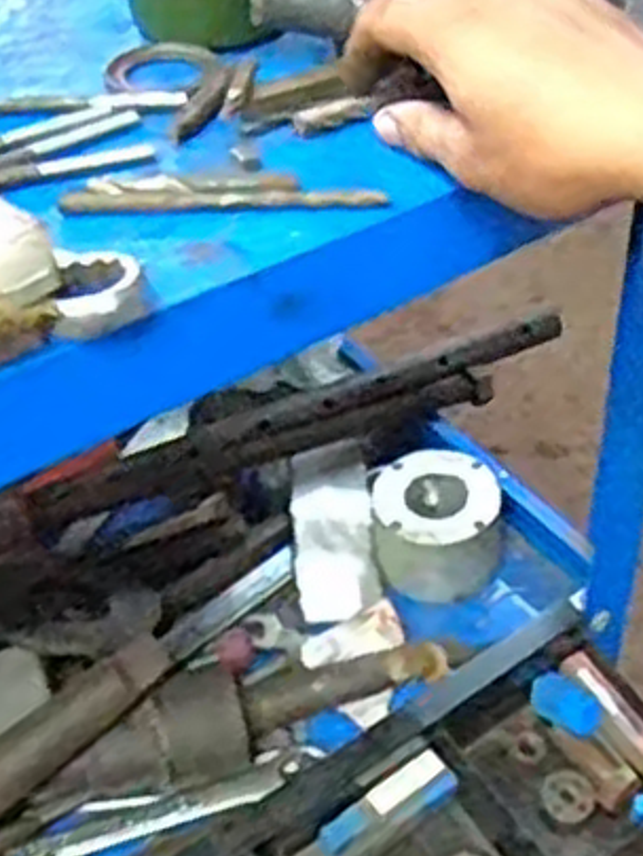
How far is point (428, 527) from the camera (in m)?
0.736
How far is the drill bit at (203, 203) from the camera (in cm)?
45.0
